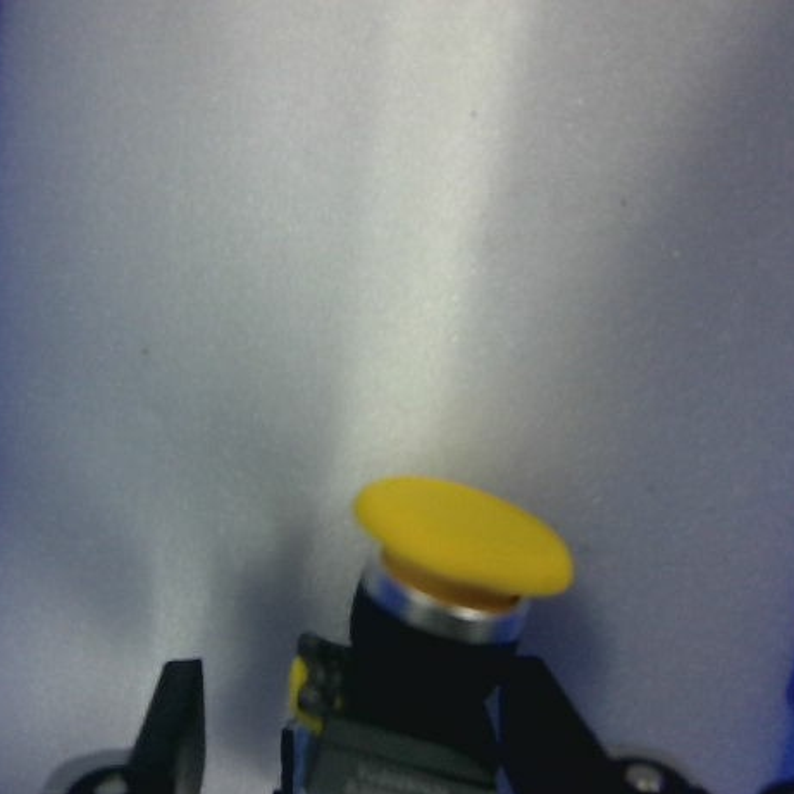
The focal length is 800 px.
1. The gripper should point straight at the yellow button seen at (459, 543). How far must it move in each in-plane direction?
right 1.8 cm; up 3.6 cm
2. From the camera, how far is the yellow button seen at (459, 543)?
14.4 cm
